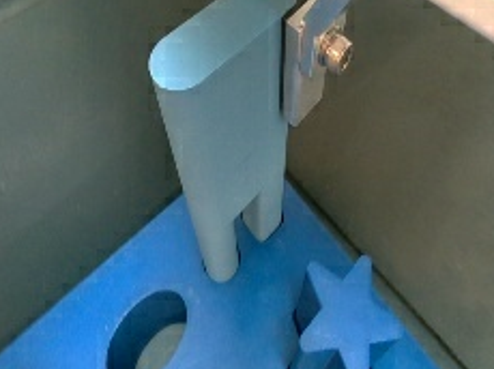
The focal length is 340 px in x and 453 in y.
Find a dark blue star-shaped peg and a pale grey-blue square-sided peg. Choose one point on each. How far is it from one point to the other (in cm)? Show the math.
Dark blue star-shaped peg: pixel (344, 327), depth: about 13.7 cm
Pale grey-blue square-sided peg: pixel (215, 76), depth: about 11.1 cm
Offset in the image plane: about 8.8 cm
Depth offset = 13.7 - 11.1 = 2.6 cm
Distance = sqrt(offset in the image plane^2 + depth offset^2) = sqrt(8.8^2 + 2.6^2) = 9.2 cm
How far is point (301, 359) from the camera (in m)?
0.140
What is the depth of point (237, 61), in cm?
11.5
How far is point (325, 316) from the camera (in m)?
0.139
